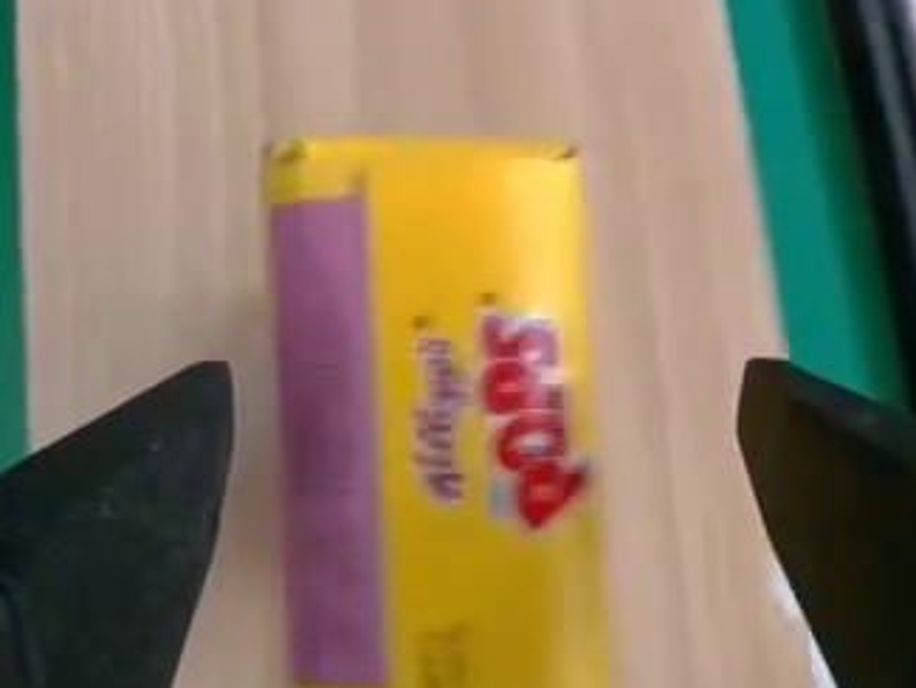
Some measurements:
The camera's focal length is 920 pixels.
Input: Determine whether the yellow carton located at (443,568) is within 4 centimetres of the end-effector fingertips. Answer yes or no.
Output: Yes
